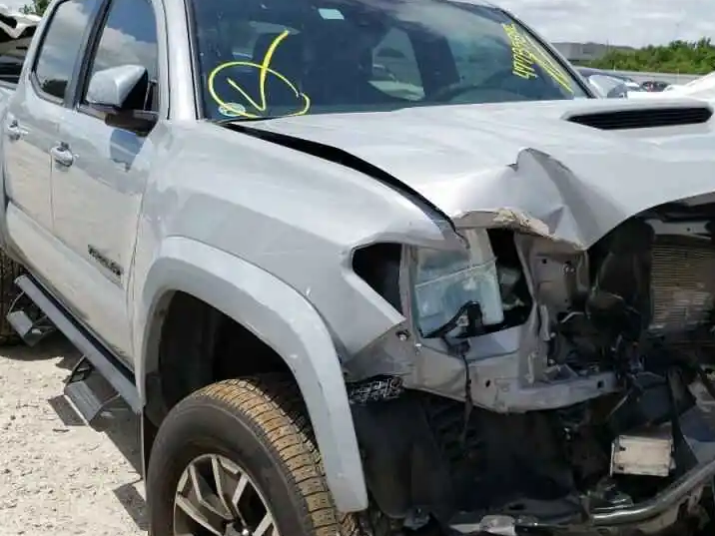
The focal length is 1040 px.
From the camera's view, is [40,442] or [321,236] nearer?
[321,236]

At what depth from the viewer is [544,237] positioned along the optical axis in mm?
2222

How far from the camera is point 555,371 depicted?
2377 millimetres

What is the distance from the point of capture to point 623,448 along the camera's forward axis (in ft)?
7.66

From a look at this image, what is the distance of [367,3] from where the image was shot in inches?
151

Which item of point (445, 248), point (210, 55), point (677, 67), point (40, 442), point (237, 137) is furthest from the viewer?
point (677, 67)

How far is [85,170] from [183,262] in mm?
1219

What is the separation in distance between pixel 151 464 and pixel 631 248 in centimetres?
143

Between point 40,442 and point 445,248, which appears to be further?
point 40,442

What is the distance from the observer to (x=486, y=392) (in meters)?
2.29

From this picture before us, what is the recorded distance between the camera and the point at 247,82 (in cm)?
332

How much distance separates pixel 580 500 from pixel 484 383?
35 centimetres

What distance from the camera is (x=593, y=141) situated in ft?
8.36

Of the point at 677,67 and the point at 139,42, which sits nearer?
the point at 139,42

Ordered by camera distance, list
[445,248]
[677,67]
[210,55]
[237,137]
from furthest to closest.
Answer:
[677,67]
[210,55]
[237,137]
[445,248]

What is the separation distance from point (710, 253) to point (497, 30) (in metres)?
1.75

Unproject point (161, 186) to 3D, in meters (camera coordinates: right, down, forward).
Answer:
(-0.56, -0.24, 3.02)

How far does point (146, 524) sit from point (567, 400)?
2011mm

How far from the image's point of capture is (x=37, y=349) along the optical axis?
5.80 meters

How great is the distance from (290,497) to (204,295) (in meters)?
0.56

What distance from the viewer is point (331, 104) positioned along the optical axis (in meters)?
3.39

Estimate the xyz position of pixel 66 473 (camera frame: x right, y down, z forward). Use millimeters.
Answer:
(-1141, 808, 4243)

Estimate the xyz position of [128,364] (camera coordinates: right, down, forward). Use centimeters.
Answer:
(-78, 33, 366)
